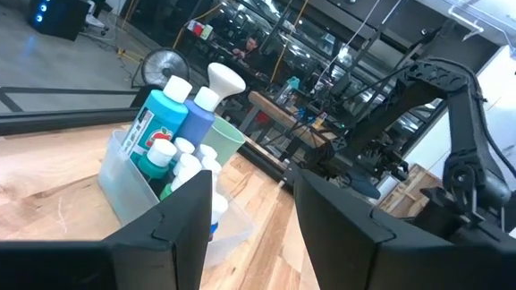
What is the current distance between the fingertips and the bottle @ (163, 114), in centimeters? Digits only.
23.6
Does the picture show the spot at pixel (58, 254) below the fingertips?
yes
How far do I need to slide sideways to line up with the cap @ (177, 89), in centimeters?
left 7.3
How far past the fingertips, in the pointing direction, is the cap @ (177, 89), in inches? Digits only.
9.1
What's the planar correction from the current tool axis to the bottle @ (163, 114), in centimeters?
left 8.8; down 3.7
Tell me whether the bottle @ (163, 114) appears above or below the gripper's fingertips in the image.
above
